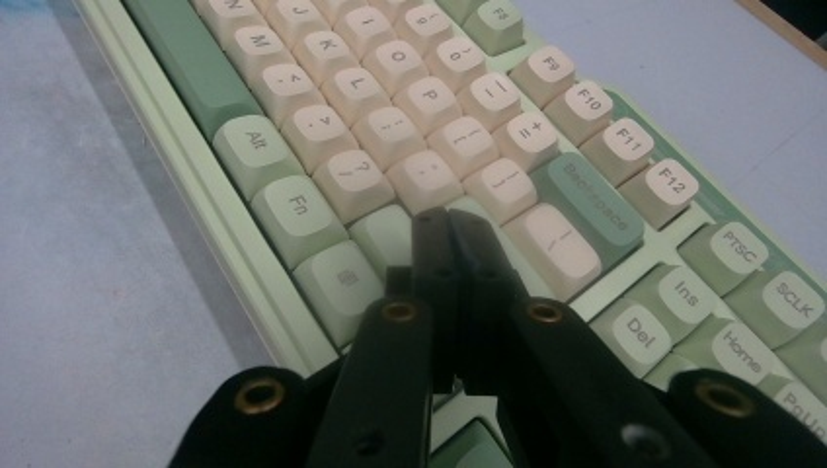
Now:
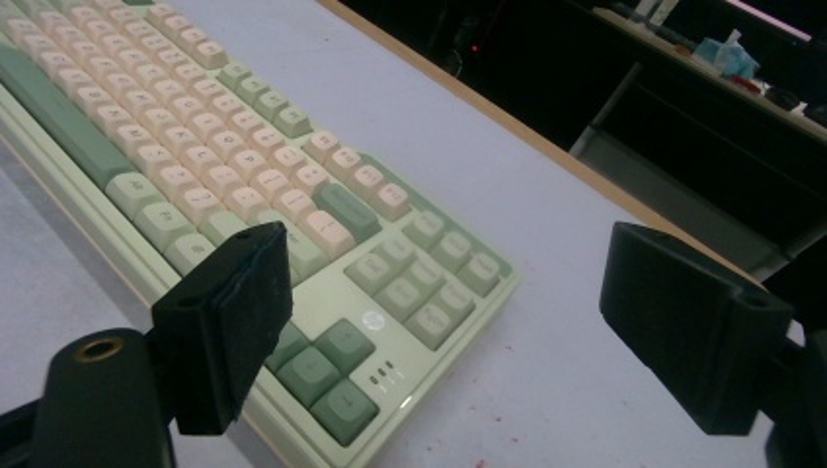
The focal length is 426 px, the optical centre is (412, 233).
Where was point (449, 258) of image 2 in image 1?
[776, 325]
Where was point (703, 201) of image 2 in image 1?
out of view
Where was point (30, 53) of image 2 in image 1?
out of view
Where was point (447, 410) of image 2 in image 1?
out of view
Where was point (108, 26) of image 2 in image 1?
out of view
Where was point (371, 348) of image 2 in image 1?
out of view
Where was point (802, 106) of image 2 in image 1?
out of view
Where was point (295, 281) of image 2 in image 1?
hidden
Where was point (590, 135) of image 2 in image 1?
out of view
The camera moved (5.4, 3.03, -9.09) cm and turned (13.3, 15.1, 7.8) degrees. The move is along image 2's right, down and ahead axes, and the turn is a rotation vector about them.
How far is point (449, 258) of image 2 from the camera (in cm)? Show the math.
In image 1: (776, 325)
Lens distortion: small
Without the rotation = (776, 325) rotated by (-13.3, -15.1, -7.8) degrees = (643, 371)
Disparity in x = 643 - 449 = 194 px
Pixels from centre = 643 - 412 = 231 px
Depth = (focal length * move right - pixels from centre * move ahead) / disparity = (426 * 5.4 - 231 * (-9.09)) / 194 = (2300.4 - (-2099.79)) / 194 = 4400.19 / 194 = 22.7 cm
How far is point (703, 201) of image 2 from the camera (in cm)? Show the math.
In image 1: out of view, so can't triangulate
Estimated depth: about 148.2 cm
